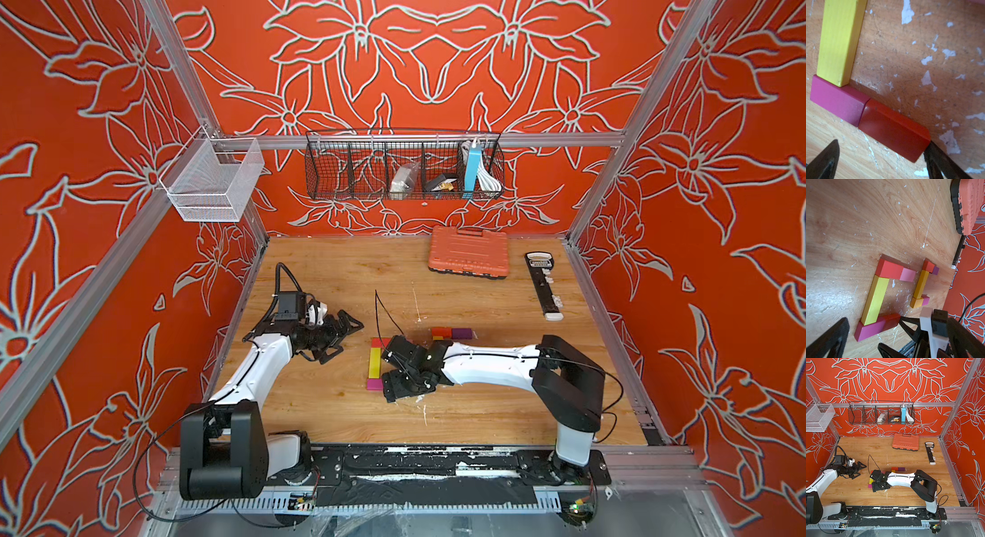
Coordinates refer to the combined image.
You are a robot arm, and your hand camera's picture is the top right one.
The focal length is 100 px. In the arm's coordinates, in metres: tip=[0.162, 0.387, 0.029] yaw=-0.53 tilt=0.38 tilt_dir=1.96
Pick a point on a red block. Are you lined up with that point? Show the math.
Red block: at (894, 131)
Where the gripper would land: (881, 144)
Gap right in the picture: about 0.011 m
Gap up in the picture: about 0.016 m
Picture right, in the arm's axes = (cos(yaw), sin(yaw)) = (cos(-0.53), sin(-0.53)) = (0.863, -0.506)
Picture up, in the arm's axes = (-sin(yaw), cos(yaw)) = (0.506, 0.863)
Move = gap right * picture right + gap up * picture up = 0.011 * (0.863, -0.506) + 0.016 * (0.506, 0.863) = (0.018, 0.008) m
Target = tip + move = (0.162, 0.387) + (0.018, 0.008) = (0.180, 0.395) m
Length of the move = sqrt(0.018^2 + 0.008^2) = 0.01970 m
Lined up (within 0.02 m)? 0.01970 < 0.02, so yes
